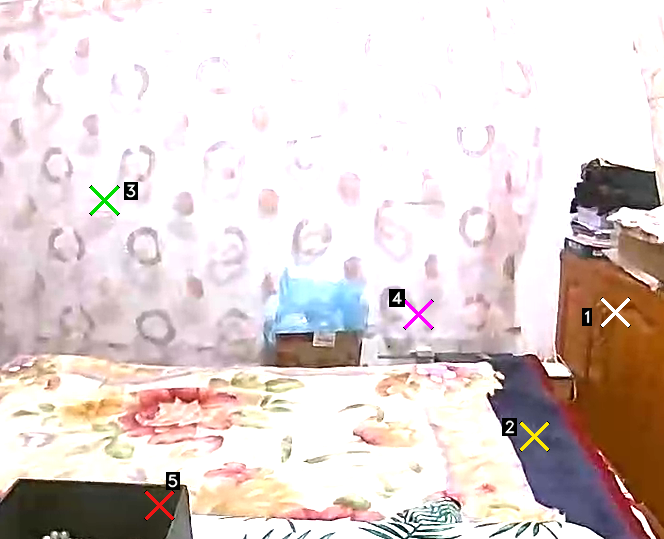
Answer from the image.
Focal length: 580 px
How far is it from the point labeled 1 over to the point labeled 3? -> 1.86 m
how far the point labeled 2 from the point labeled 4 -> 1.09 m
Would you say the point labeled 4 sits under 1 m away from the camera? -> no
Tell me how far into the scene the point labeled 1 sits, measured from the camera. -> 1.80 m
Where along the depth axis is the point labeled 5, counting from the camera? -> 0.34 m
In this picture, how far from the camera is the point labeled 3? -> 2.09 m
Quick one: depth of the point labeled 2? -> 1.15 m
